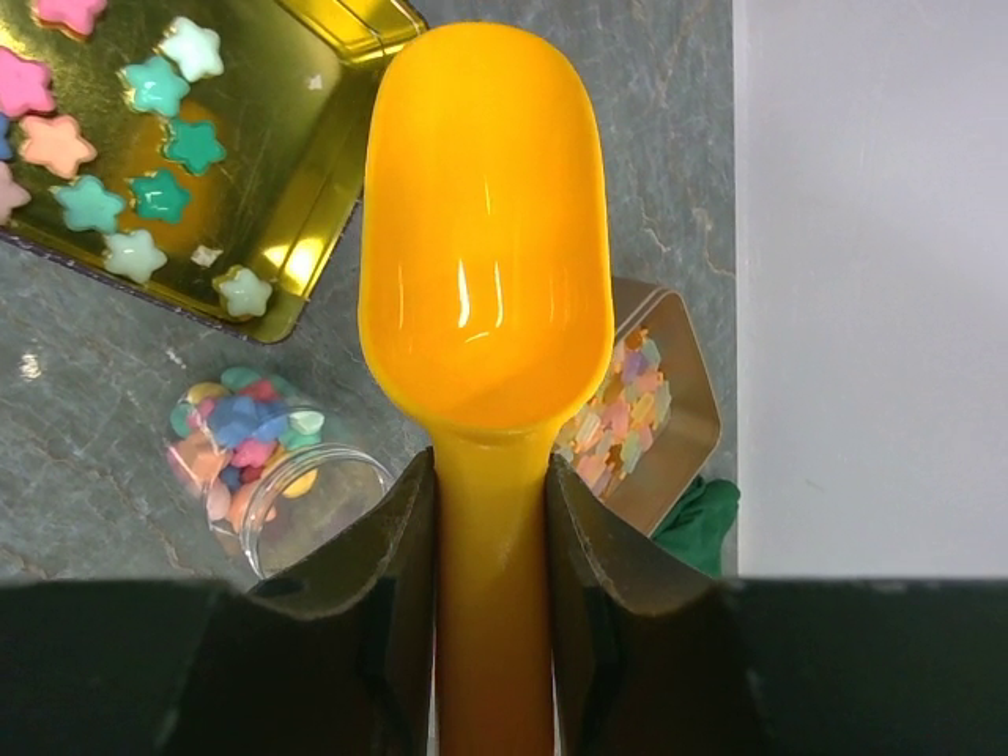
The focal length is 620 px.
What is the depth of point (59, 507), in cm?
29.1
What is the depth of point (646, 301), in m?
0.45
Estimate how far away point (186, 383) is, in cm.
31.3
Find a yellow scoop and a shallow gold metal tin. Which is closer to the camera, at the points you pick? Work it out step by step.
Yellow scoop: pixel (489, 300), depth ≈ 11.2 cm
Shallow gold metal tin: pixel (289, 106), depth ≈ 30.3 cm
Depths: 11.2 < 30.3
Answer: yellow scoop
